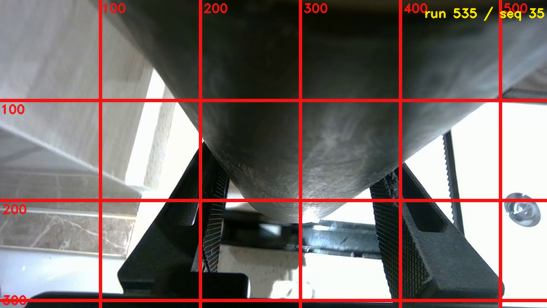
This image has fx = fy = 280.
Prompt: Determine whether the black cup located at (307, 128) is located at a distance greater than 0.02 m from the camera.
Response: yes

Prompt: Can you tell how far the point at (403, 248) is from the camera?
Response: about 0.084 m

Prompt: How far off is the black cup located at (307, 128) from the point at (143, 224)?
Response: about 0.294 m

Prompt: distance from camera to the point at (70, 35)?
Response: about 0.191 m

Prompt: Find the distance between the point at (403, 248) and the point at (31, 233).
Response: about 0.710 m

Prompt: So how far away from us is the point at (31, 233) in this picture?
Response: about 0.548 m

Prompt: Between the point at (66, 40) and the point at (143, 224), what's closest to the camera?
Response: the point at (66, 40)

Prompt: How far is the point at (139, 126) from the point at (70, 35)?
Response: about 0.114 m

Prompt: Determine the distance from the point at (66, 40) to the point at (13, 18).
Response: about 0.037 m

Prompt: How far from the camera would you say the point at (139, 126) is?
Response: about 0.292 m

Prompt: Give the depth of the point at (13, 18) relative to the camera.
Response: about 0.151 m

